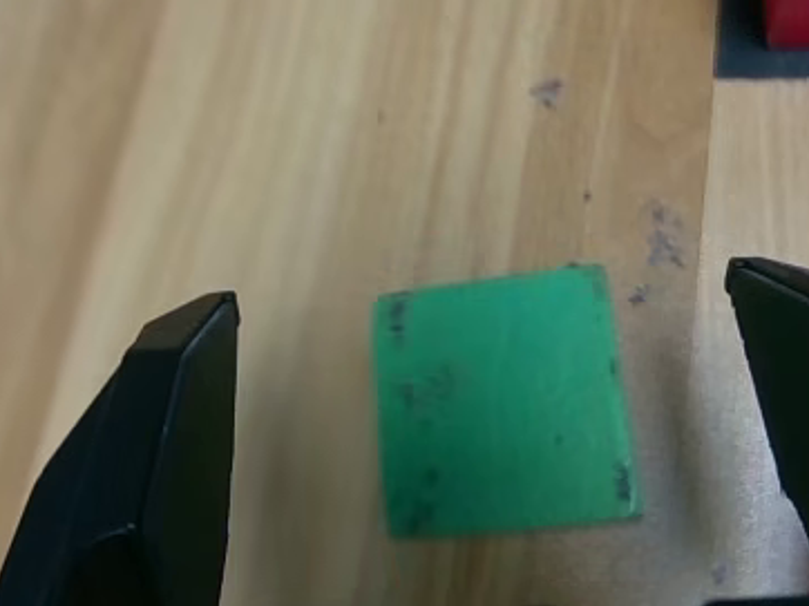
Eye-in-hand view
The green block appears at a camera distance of 13.8cm.
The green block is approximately 3.9cm in width.
